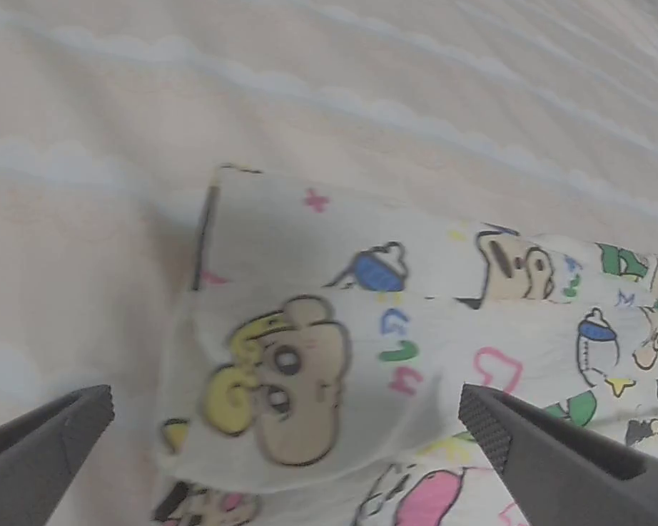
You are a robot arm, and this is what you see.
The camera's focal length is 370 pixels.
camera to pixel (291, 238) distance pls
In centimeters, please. Around 10.6 centimeters.
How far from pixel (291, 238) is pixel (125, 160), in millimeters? Around 77 millimeters.
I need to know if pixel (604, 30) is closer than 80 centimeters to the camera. Yes.
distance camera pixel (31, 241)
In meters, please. Around 0.106 meters.
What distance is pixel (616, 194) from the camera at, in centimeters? Around 23.3 centimeters.
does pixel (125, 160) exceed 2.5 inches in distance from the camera Yes.
